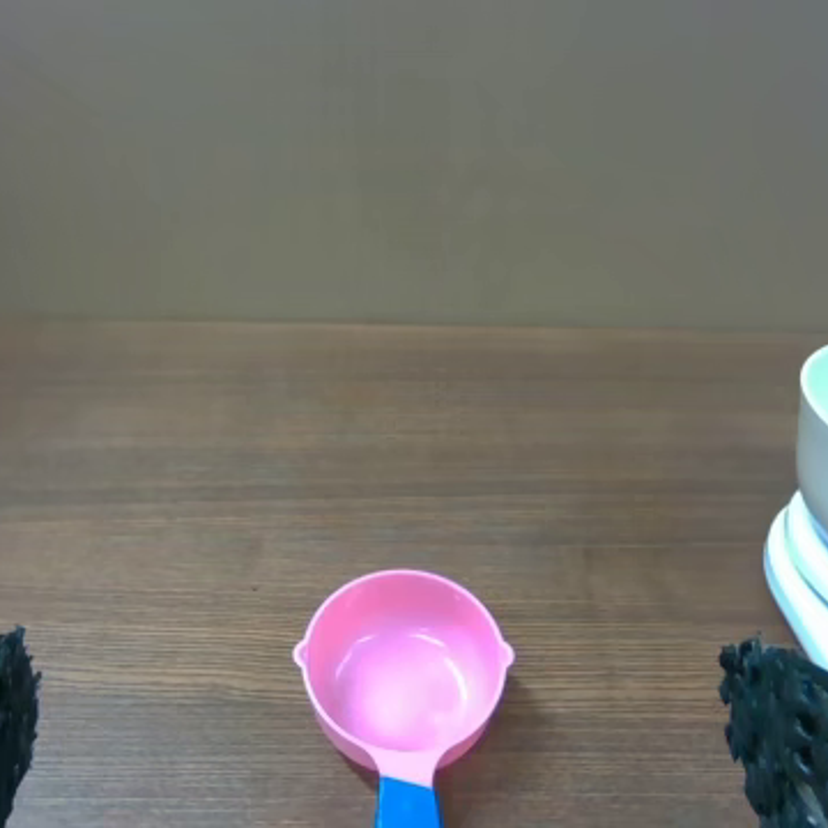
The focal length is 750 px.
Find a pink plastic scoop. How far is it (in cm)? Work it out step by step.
Location: (405, 656)
Edge pixels: (355, 579), (455, 758)
Span in the image = √((455 - 355)² + (758 - 579)²) = 205 px
Physical span ≈ 7.7 cm
Distance = focal length × physical span / span in the image = 750 × 7.7 / 205 = 28.2 cm
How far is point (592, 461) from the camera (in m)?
0.447
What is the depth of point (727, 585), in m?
0.355
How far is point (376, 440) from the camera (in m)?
0.465
